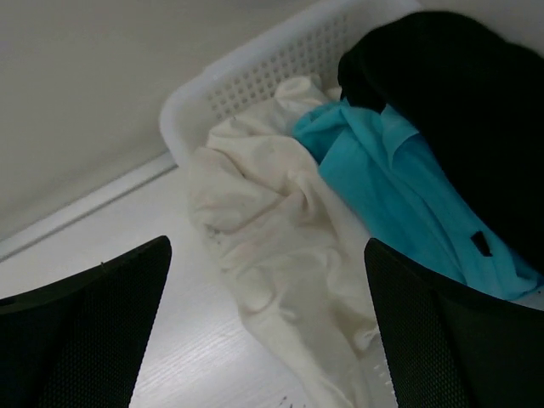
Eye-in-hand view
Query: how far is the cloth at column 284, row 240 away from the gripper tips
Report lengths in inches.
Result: The cloth at column 284, row 240 lies roughly 5.0 inches from the fingertips.
